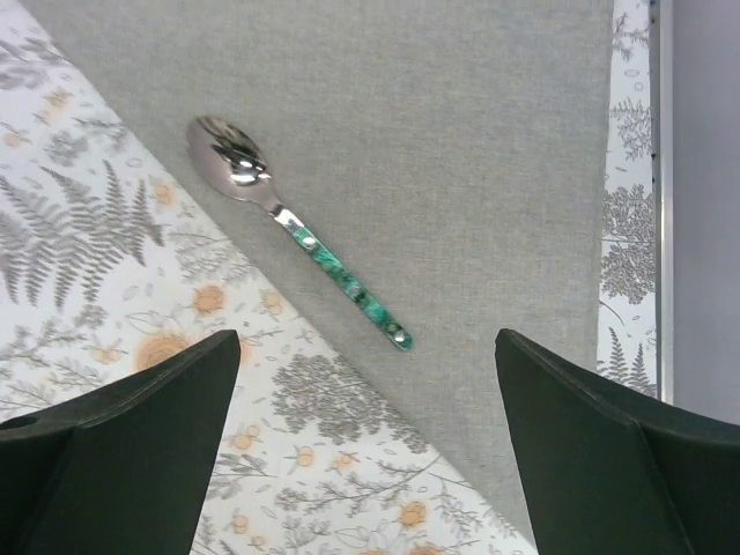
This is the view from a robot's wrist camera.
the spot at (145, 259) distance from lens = 32.1 cm.
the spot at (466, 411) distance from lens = 34.0 cm.
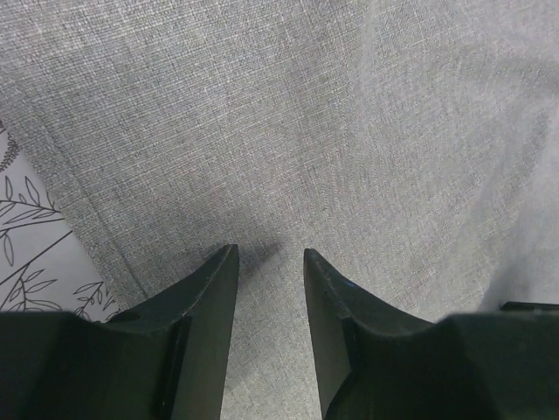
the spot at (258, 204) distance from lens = 15.3 cm.
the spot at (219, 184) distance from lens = 14.2 cm.
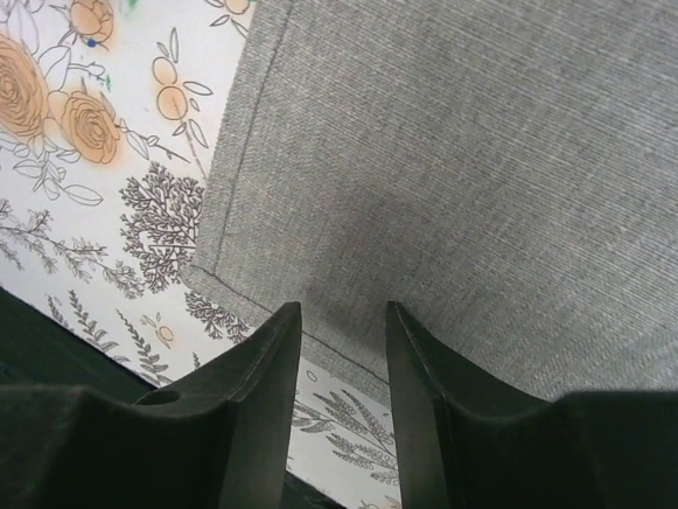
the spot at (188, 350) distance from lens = 20.4 cm.
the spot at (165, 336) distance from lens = 20.6 cm.
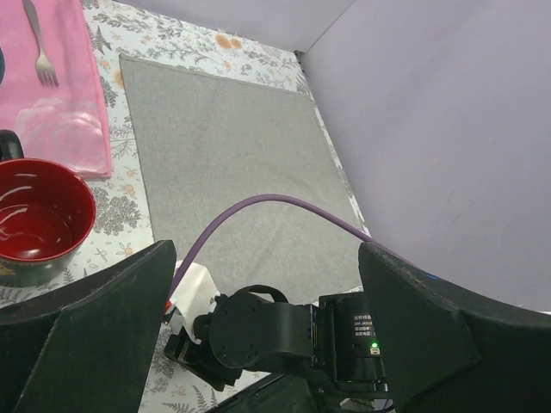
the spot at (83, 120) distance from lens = 47.7 cm.
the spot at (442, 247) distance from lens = 73.9 cm.
